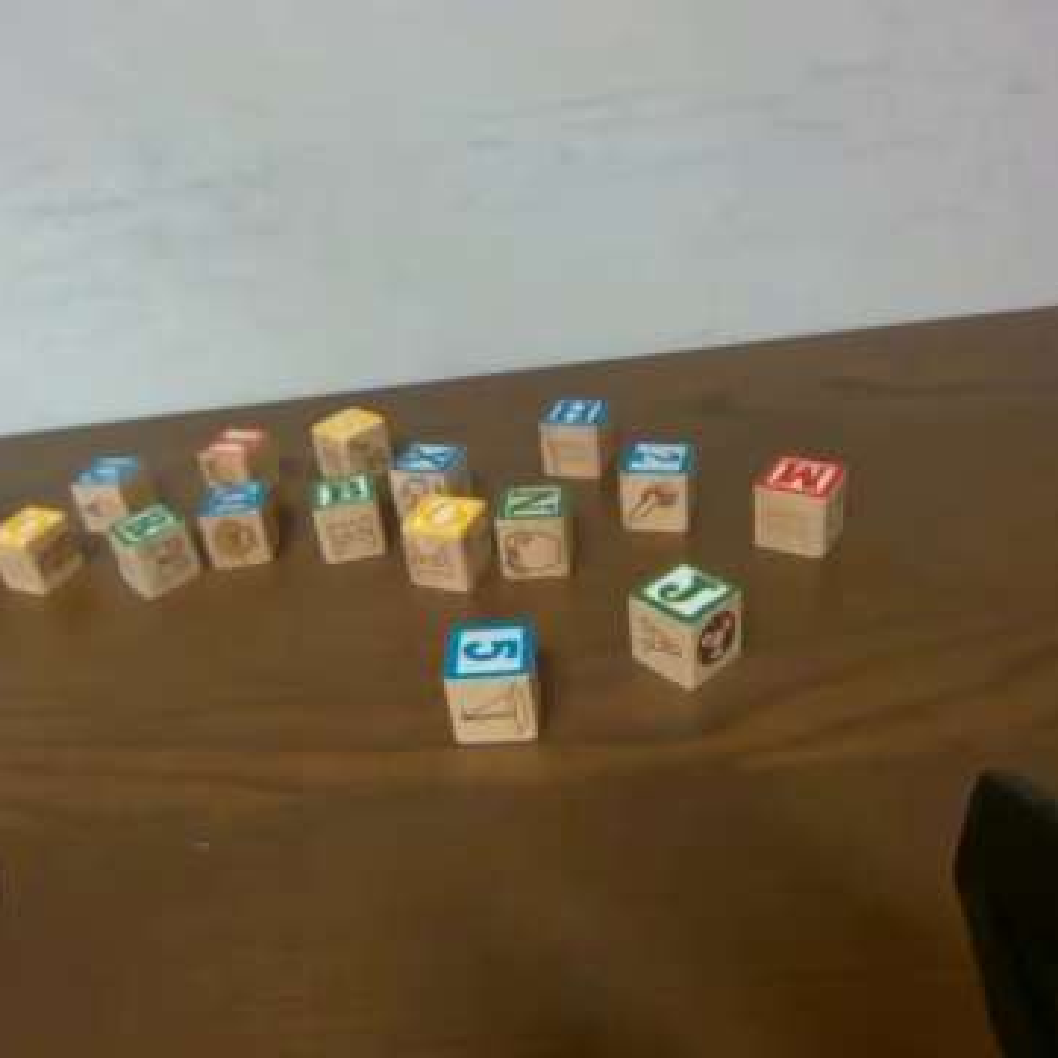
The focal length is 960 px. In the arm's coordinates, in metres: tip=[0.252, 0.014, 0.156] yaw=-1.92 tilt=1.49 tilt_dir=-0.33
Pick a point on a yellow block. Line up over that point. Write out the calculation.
Yellow block: at (445, 515)
Spot straight below the gripper: below the image
Error right in the image ≈ -0.029 m
Error up in the image ≈ 0.297 m
Image right, in the arm's axes = (cos(yaw), sin(yaw)) = (cos(-1.92), sin(-1.92)) = (-0.342, -0.940)
Image up, in the arm's axes = (-sin(yaw), cos(yaw)) = (0.940, -0.342)
Move = error right × image right + error up × image up = -0.029 × (-0.342, -0.940) + 0.297 × (0.940, -0.342) = (0.289, -0.074) m
Target = tip + move = (0.252, 0.014) + (0.289, -0.074) = (0.541, -0.060) m
Distance to move = √(0.289² + (-0.074)²) = 0.298 m
Already lined up (within 0.02 m)? 0.298 ≥ 0.02, so no
